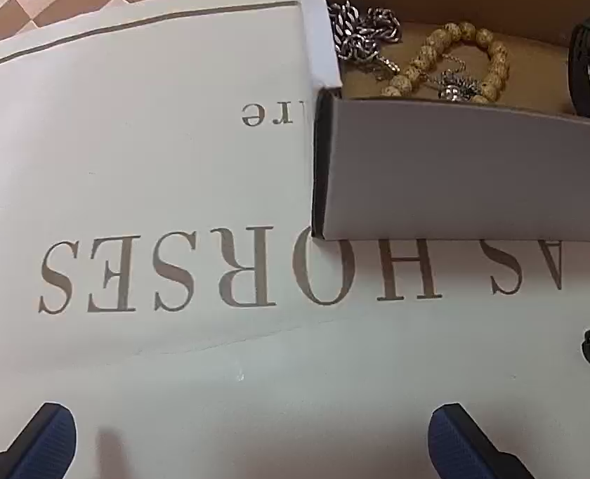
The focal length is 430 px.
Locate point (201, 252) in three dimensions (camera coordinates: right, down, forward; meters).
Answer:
(-0.031, 0.004, 0.144)

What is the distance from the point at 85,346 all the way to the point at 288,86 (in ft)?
0.423

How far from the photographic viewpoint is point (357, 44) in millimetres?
170

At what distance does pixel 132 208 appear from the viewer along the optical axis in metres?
0.152

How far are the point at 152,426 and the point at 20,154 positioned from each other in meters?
0.135

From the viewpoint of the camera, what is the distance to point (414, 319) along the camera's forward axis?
0.134 m

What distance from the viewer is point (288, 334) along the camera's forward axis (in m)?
0.133

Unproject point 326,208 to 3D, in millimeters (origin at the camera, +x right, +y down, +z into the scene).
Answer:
(9, -9, 124)

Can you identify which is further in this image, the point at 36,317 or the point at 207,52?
the point at 207,52

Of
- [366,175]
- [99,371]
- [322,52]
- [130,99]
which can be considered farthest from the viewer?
[130,99]

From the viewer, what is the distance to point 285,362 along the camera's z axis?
0.129m

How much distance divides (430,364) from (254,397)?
0.186 ft

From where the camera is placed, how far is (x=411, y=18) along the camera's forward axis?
185mm

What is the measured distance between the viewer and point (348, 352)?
13.0 centimetres

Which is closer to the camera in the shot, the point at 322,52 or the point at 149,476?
the point at 322,52

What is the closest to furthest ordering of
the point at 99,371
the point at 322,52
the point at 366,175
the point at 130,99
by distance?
the point at 322,52 → the point at 366,175 → the point at 99,371 → the point at 130,99

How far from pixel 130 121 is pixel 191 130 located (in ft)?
0.095

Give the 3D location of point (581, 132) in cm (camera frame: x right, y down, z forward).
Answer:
(6.8, -2.7, 8.4)

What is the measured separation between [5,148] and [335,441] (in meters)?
0.188

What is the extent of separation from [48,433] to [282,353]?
73 millimetres

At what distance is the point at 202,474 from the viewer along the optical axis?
115mm

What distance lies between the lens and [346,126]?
0.088 meters

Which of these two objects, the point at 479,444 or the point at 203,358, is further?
the point at 203,358
